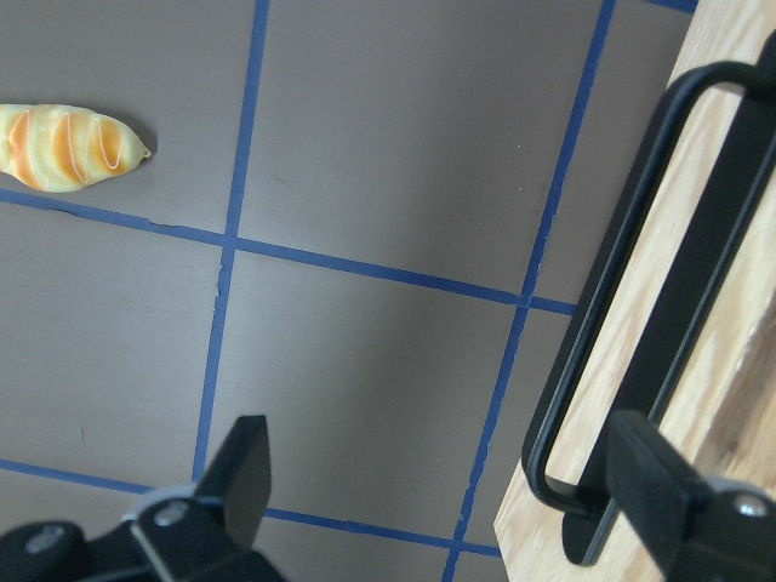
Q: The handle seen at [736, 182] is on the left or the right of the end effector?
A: Right
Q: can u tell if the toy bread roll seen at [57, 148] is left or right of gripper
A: Left
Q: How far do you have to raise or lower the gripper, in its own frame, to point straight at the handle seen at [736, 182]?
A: 6.6 cm up
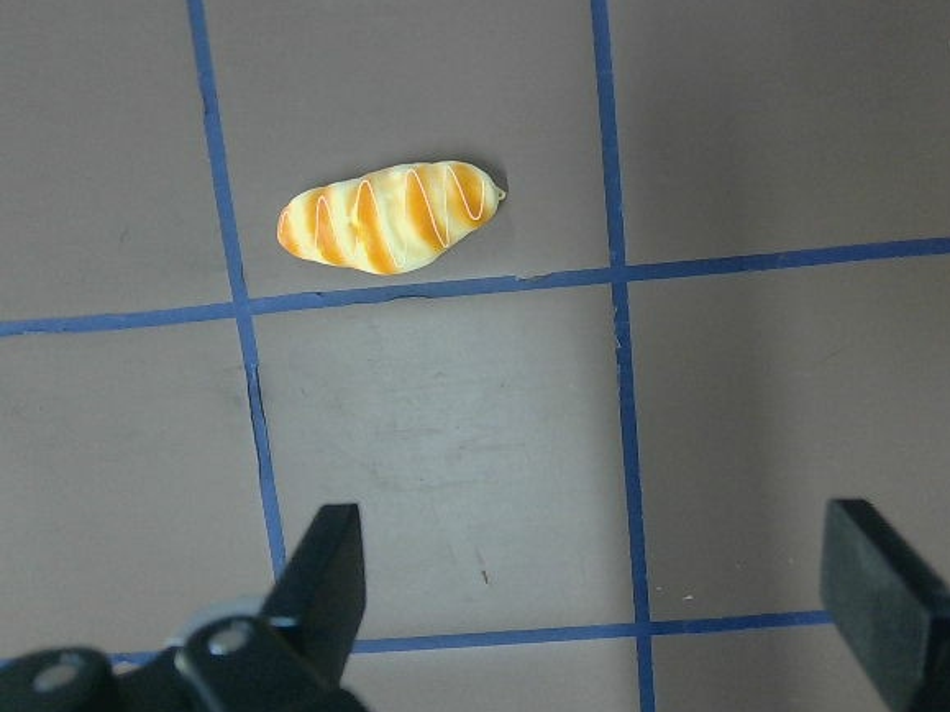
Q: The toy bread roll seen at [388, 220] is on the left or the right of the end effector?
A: Left
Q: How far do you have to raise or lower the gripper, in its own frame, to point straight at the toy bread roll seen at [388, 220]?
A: 4.3 cm up
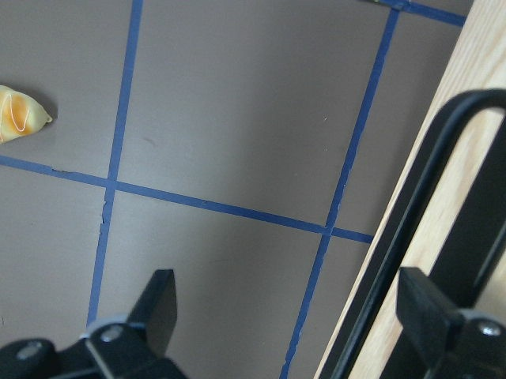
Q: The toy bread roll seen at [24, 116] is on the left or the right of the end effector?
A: Left
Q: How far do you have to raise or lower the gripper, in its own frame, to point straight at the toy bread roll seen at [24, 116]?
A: 6.6 cm up
